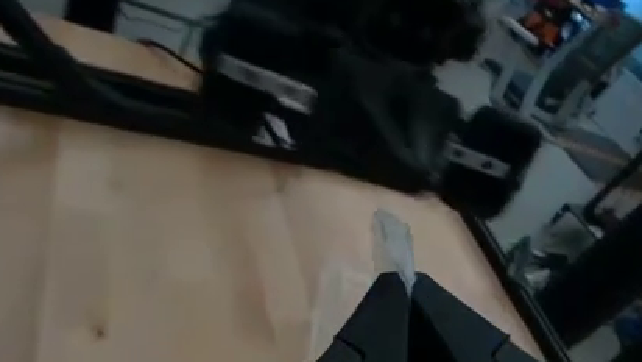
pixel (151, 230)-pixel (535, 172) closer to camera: Pixel (151, 230).
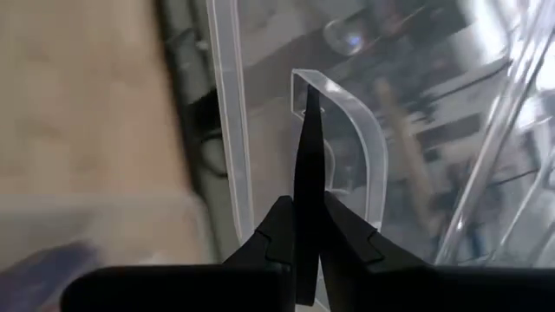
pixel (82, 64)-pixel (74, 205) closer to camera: Pixel (74, 205).
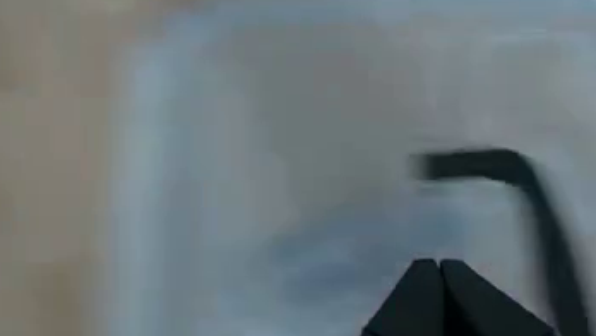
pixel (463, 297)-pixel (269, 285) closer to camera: Pixel (463, 297).
